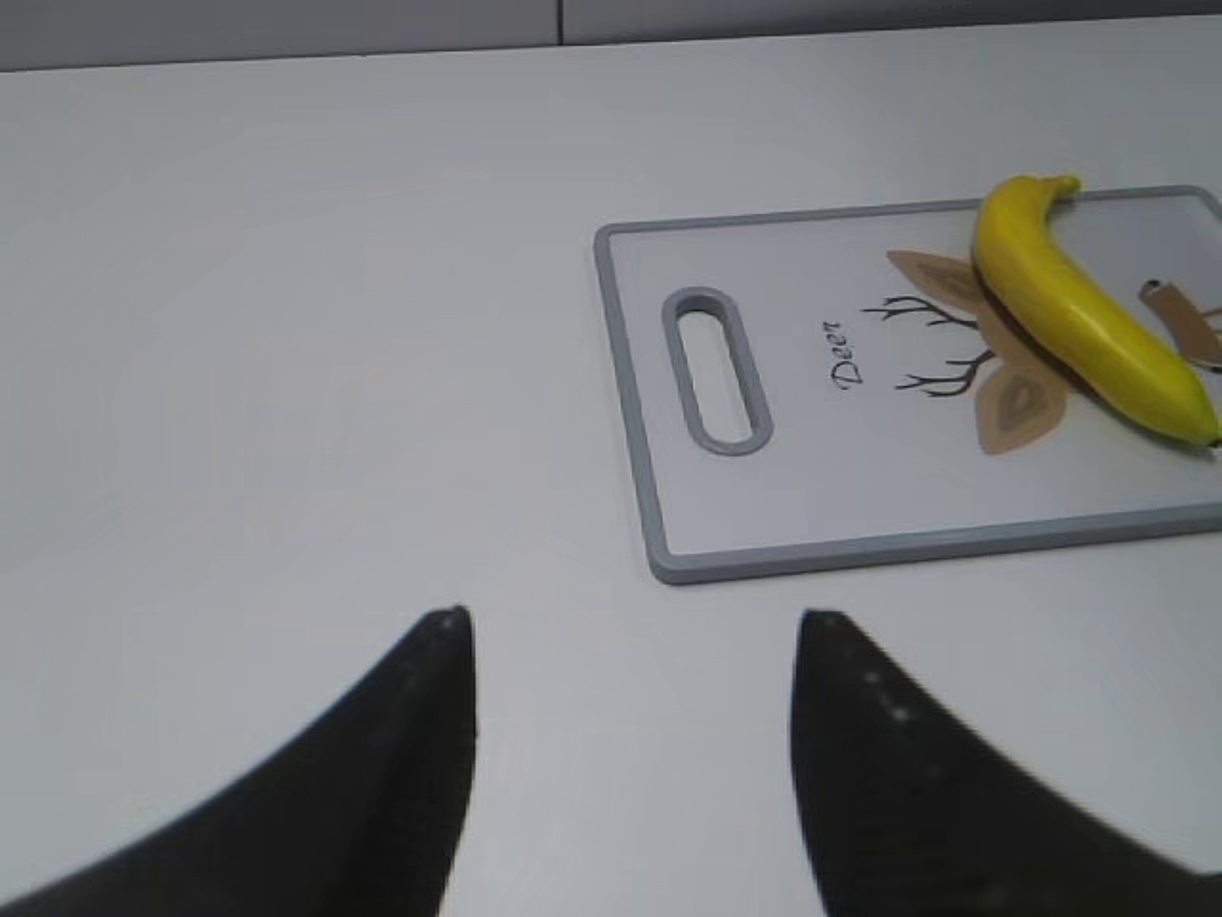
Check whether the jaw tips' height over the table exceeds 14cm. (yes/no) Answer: Yes
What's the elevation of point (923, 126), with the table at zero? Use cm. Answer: ~0.0cm
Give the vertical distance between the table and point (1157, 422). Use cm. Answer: ~2.1cm
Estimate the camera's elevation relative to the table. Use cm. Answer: ~33.7cm
